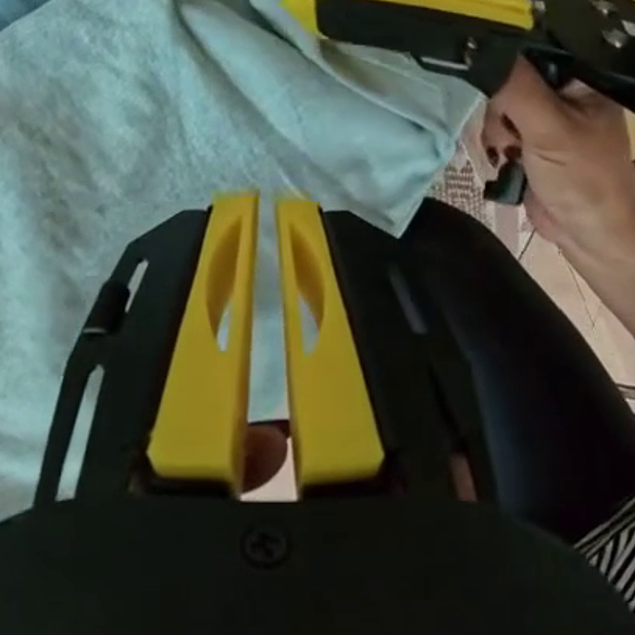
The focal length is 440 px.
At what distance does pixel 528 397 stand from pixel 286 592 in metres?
0.504

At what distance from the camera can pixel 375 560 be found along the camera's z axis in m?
0.056

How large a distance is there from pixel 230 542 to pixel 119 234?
328 mm

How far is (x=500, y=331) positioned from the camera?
495 mm

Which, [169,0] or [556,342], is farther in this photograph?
[556,342]

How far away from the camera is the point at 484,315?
1.635 feet

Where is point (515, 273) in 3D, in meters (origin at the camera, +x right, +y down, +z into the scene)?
(0.248, -0.046, 0.520)

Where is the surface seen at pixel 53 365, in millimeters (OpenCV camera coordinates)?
(-210, 48, 317)

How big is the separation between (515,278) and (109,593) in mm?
548

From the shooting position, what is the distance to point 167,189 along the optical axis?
0.348m

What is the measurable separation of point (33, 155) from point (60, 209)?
0.049 meters

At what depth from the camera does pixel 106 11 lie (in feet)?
0.902

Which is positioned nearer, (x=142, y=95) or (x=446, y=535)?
(x=446, y=535)

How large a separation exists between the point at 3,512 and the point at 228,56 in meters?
0.463

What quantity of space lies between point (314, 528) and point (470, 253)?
0.504 meters

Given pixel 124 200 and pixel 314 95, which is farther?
pixel 314 95

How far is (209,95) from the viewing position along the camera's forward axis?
0.352 meters

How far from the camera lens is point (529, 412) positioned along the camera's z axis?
48.5 cm

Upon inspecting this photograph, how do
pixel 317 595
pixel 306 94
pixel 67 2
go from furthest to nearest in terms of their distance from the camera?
pixel 306 94 → pixel 67 2 → pixel 317 595

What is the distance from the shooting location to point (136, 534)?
5.4 centimetres

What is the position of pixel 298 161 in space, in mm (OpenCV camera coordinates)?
(-17, -154, 415)

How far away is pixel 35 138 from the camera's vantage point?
27.6 cm

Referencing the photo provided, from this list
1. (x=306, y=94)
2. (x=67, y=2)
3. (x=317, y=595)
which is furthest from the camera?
(x=306, y=94)
